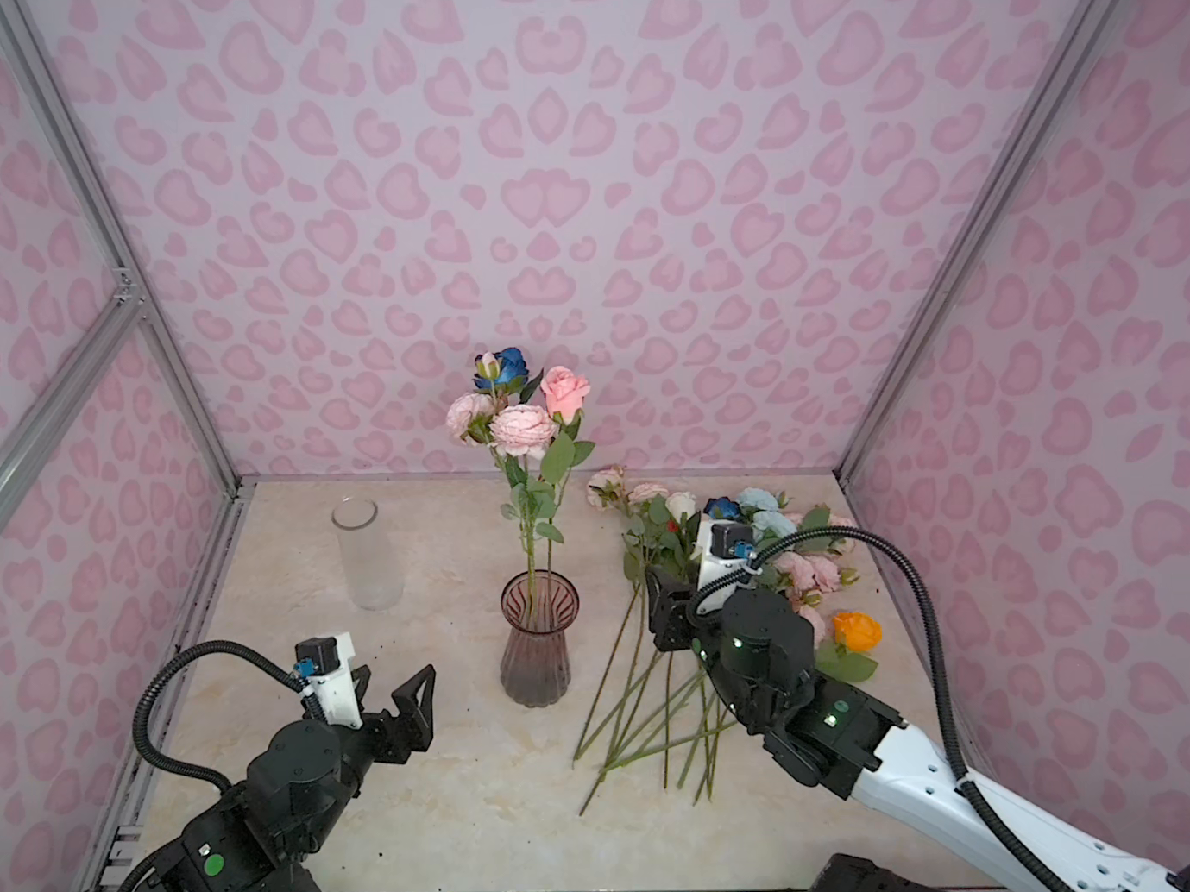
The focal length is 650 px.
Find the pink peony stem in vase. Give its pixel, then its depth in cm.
(513, 430), 72.0 cm
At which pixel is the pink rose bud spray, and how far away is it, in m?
(608, 487), 1.167 m
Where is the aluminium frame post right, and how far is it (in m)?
(923, 327), 1.002 m
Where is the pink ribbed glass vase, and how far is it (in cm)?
(539, 605), 84.8 cm
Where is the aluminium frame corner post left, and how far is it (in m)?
(83, 164), 0.815 m
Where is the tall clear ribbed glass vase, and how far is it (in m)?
(357, 513), 0.918 m
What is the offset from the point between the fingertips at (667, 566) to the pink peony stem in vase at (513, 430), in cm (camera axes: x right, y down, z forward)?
-17.6, -15.2, -1.8
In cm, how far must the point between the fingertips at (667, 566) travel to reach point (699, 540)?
10.1
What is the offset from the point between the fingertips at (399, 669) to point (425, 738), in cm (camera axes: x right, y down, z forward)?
3.8, 5.1, -7.9
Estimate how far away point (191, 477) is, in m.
1.148
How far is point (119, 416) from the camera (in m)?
0.947
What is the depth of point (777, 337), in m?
1.055
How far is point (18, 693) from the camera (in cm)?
75.2
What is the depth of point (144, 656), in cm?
100.4
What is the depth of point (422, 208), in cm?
89.7
